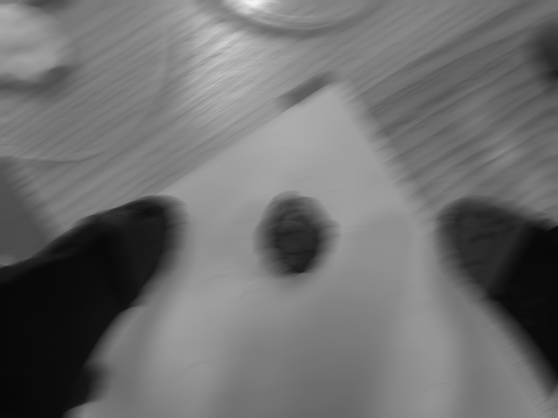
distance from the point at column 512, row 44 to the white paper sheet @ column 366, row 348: 129 millimeters
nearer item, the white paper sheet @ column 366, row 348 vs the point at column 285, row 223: the point at column 285, row 223
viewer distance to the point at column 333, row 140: 127 millimeters
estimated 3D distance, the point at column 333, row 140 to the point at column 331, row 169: 11 millimeters
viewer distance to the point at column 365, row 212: 128 millimeters
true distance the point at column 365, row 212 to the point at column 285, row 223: 38 millimeters
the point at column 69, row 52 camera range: 122 millimeters
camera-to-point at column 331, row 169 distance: 127 millimeters
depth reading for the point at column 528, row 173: 131 millimeters
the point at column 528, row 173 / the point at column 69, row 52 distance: 177 millimeters
